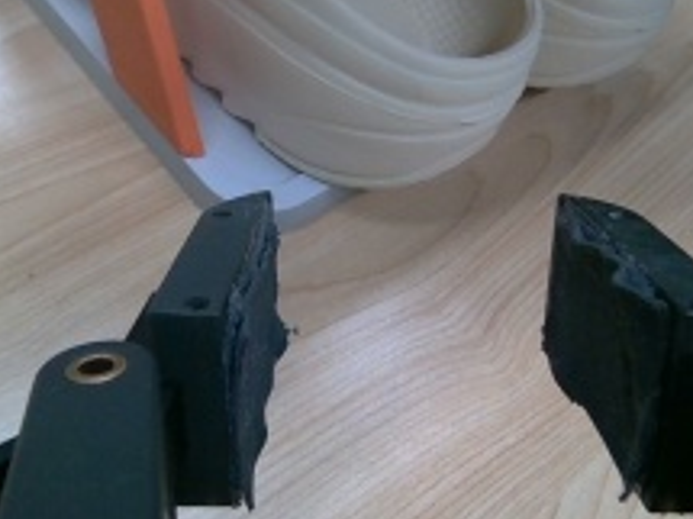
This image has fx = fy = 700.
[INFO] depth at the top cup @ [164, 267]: not found
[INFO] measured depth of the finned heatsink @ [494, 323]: can't see any finned heatsink
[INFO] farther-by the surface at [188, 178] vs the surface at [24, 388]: 3.9cm
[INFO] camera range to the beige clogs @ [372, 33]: 17.8cm
